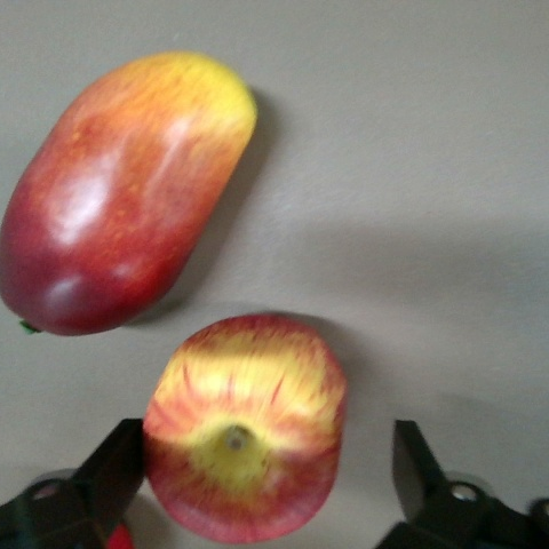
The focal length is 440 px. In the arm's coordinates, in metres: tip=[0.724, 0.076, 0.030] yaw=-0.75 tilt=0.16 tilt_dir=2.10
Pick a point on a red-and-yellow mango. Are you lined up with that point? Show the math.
Red-and-yellow mango: pixel (116, 196)
Going straight down, the gripper lands at: (268, 446)
Error right in the picture ≈ -0.043 m
Error up in the picture ≈ 0.091 m
Picture right, in the arm's axes = (cos(yaw), sin(yaw)) = (cos(-0.75), sin(-0.75)) = (0.732, -0.682)
Picture up, in the arm's axes = (-sin(yaw), cos(yaw)) = (0.682, 0.732)
Move = error right * picture right + error up * picture up = -0.043 * (0.732, -0.682) + 0.091 * (0.682, 0.732) = (0.031, 0.096) m
Target = tip + move = (0.724, 0.076) + (0.031, 0.096) = (0.755, 0.172) m
Distance to move = sqrt(0.031^2 + 0.096^2) = 0.101 m
Lined up (within 0.02 m)? 0.101 >= 0.02, so no
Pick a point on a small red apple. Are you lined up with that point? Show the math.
Small red apple: pixel (244, 426)
Going straight down, the gripper lands at: (268, 446)
Error right in the picture ≈ -0.001 m
Error up in the picture ≈ 0.020 m
Picture right, in the arm's axes = (cos(yaw), sin(yaw)) = (cos(-0.75), sin(-0.75)) = (0.732, -0.682)
Picture up, in the arm's axes = (-sin(yaw), cos(yaw)) = (0.682, 0.732)
Move = error right * picture right + error up * picture up = -0.001 * (0.732, -0.682) + 0.020 * (0.682, 0.732) = (0.013, 0.015) m
Target = tip + move = (0.724, 0.076) + (0.013, 0.015) = (0.737, 0.091) m
Distance to move = sqrt(0.013^2 + 0.015^2) = 0.01985 m
Lined up (within 0.02 m)? 0.01985 < 0.02, so yes
